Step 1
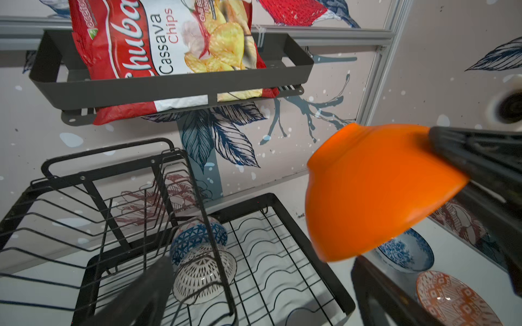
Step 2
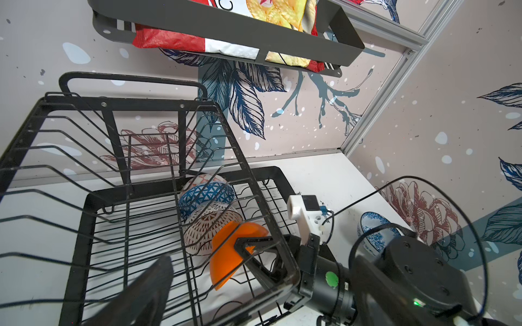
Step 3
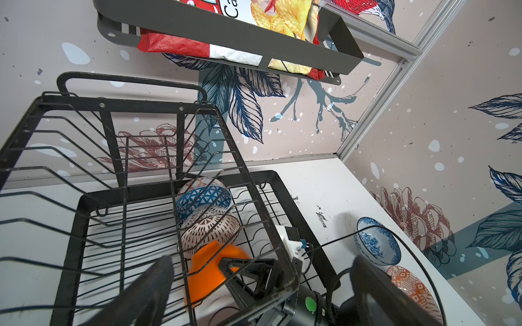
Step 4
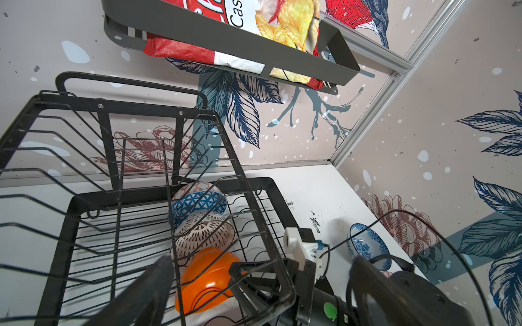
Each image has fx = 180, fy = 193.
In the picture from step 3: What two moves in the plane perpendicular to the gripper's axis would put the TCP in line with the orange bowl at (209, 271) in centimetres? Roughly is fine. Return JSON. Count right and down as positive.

{"right_cm": -7, "down_cm": 16}

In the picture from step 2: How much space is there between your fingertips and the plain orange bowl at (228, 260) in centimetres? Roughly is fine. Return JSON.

{"answer_cm": 19}

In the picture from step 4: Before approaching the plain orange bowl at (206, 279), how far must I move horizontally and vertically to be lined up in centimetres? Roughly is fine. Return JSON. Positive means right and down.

{"right_cm": -8, "down_cm": 21}

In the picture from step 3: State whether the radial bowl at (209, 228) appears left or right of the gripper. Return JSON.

{"answer": "left"}

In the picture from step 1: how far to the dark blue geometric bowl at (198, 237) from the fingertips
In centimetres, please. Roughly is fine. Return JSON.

{"answer_cm": 29}

